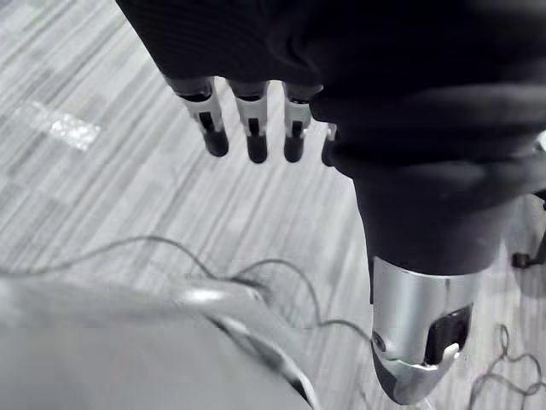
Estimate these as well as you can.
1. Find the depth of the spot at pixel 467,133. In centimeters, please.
about 5.1cm
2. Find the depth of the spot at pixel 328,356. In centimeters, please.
about 67.7cm
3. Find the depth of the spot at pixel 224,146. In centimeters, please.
about 16.6cm
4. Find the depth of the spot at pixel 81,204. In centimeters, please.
about 55.1cm
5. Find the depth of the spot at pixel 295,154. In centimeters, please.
about 17.3cm
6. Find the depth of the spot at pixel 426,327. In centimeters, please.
about 8.2cm
